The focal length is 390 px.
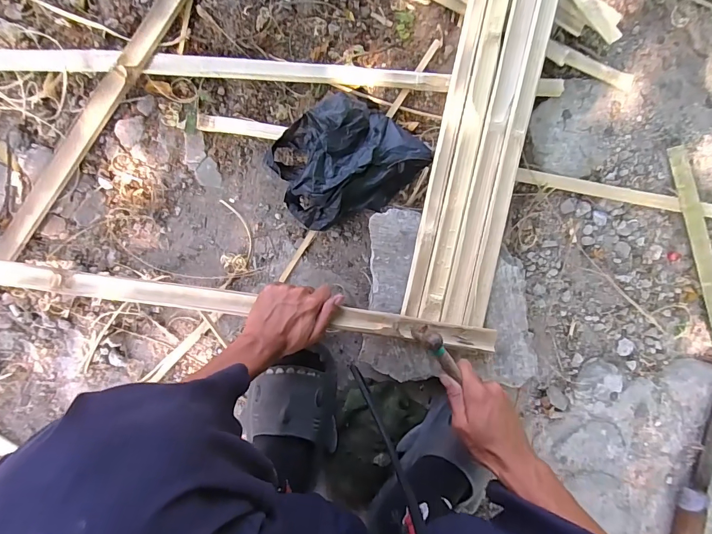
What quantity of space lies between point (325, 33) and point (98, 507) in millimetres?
645

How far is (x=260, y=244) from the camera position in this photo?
24.76 inches

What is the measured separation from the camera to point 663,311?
26.20 inches

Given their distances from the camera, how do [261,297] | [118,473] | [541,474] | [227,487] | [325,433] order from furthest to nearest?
[325,433], [261,297], [541,474], [227,487], [118,473]

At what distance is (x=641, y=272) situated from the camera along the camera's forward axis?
0.65m

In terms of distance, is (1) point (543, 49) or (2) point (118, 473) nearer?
(2) point (118, 473)

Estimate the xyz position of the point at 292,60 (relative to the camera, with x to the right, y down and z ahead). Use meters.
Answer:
(-0.100, -0.324, 0.616)

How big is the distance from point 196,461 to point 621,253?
2.297 ft

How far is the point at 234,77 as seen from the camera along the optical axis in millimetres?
599

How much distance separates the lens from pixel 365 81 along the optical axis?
23.67 inches

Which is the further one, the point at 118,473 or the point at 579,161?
the point at 579,161

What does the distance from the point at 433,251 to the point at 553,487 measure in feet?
1.04

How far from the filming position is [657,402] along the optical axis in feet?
2.13

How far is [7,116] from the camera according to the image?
57.4 centimetres

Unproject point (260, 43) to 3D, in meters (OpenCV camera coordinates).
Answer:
(-0.144, -0.336, 0.592)

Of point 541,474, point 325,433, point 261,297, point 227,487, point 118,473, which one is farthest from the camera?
point 325,433

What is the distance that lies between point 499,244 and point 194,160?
479 mm

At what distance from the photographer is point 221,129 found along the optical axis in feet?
1.98

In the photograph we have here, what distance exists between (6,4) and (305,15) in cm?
42.9

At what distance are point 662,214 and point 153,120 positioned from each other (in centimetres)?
82.6

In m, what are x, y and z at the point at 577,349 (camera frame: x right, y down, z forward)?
(0.368, 0.137, 0.654)

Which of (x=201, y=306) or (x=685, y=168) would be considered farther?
(x=685, y=168)

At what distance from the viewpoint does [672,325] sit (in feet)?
2.16
